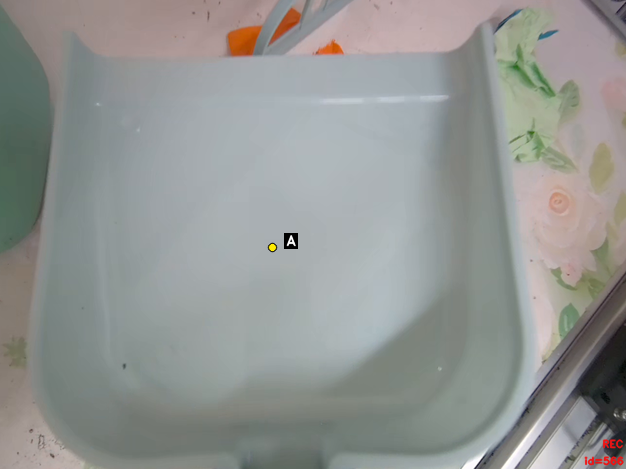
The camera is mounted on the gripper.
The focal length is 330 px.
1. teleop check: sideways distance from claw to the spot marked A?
That's 0.3 cm left.
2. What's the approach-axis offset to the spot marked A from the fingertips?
Approx. 4.0 cm.
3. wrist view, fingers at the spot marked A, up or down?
The gripper should go up.
